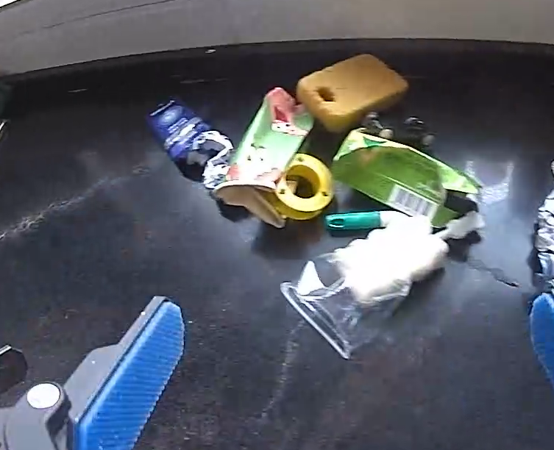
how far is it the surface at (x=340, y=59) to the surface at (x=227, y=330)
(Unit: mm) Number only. 314
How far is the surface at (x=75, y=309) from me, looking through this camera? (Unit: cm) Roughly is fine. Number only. 43
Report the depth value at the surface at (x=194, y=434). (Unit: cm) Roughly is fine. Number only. 34
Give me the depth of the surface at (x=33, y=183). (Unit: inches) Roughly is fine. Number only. 22
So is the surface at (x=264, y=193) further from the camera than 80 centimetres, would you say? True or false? false
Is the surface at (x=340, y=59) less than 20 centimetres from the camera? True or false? false
